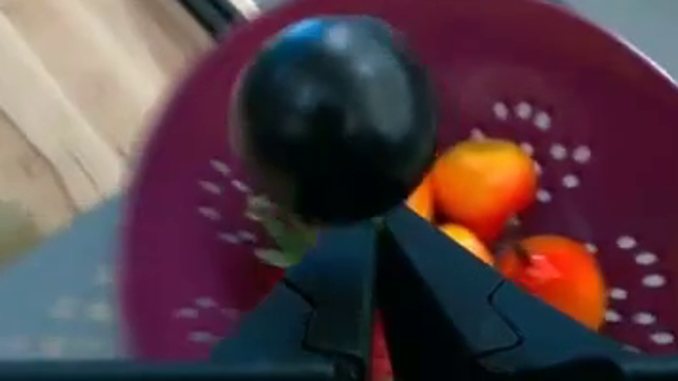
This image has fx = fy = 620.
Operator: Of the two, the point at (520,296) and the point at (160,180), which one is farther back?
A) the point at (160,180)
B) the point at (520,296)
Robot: A
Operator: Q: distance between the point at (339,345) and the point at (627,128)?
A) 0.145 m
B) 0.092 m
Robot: A
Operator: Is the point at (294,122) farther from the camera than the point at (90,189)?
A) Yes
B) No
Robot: B
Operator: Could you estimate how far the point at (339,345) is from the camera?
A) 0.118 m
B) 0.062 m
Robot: B
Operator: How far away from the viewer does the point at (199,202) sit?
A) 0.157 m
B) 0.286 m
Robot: A
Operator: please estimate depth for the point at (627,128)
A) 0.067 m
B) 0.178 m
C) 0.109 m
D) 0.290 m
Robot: B
